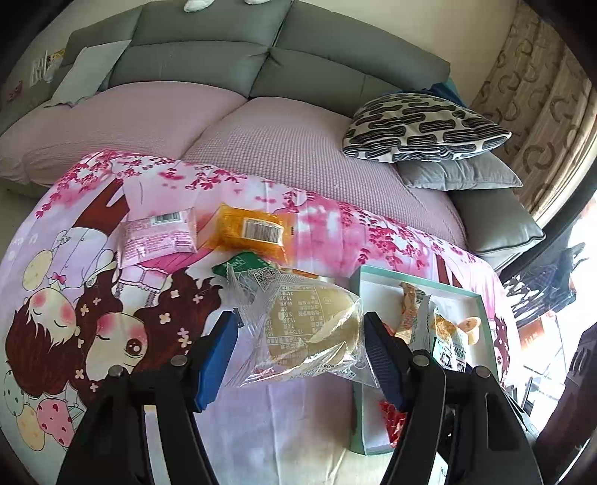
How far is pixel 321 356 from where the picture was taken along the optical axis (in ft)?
0.349

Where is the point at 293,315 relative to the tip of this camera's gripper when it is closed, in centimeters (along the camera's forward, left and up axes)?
(-2.2, 0.2, 0.6)

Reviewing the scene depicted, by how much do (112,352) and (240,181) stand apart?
1.006 ft

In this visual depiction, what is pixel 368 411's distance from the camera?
20.4cm

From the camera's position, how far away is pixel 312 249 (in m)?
0.314

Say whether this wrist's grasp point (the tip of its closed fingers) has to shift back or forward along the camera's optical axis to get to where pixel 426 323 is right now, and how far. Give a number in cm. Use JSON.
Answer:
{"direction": "forward", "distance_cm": 2.6}

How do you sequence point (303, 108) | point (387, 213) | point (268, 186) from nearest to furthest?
point (268, 186) → point (387, 213) → point (303, 108)

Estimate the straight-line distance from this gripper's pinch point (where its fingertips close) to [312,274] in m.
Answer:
0.139

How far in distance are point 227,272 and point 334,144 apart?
423 millimetres

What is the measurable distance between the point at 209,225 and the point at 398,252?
300mm

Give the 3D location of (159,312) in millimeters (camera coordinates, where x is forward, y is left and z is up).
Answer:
(206, 146, -59)

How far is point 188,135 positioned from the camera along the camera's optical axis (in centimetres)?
44.9

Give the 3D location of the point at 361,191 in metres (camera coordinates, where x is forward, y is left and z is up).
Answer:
(0.445, -0.132, 0.134)

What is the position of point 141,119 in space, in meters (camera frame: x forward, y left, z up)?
(0.423, 0.417, 0.369)

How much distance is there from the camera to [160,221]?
0.230m

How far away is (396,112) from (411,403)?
59.9 centimetres

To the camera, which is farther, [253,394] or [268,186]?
[268,186]

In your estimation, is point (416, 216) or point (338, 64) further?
point (338, 64)

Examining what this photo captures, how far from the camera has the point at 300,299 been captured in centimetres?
11.3

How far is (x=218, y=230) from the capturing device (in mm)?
253

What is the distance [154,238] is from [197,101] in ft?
1.948

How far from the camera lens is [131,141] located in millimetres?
369

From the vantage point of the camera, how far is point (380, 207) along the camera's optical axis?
0.439m

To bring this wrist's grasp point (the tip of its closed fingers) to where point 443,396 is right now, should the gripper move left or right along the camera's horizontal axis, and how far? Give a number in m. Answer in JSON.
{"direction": "right", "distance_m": 0.046}

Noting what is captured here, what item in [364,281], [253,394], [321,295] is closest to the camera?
[321,295]

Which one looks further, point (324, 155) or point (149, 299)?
point (324, 155)

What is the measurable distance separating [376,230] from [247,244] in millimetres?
225
